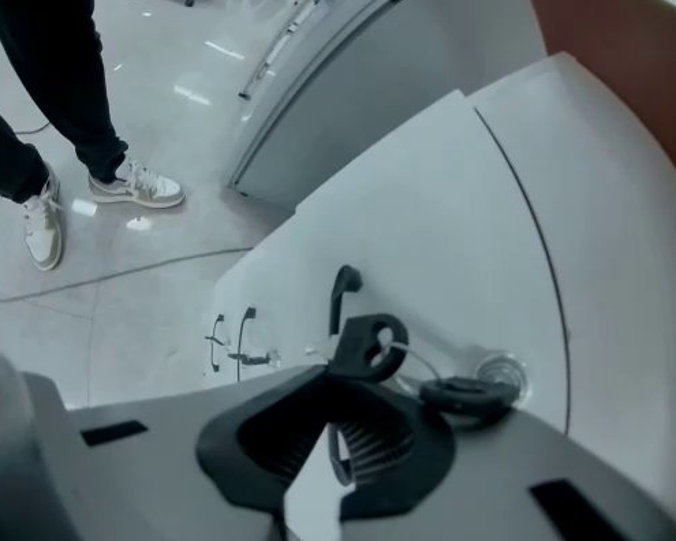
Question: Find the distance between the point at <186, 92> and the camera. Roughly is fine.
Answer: 20 inches

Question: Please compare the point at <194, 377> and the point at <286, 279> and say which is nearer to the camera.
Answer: The point at <286, 279>

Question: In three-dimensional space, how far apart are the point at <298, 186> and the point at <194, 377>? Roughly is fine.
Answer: 24 inches

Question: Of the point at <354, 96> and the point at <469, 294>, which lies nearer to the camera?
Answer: The point at <469, 294>

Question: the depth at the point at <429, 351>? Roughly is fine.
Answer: 3 inches

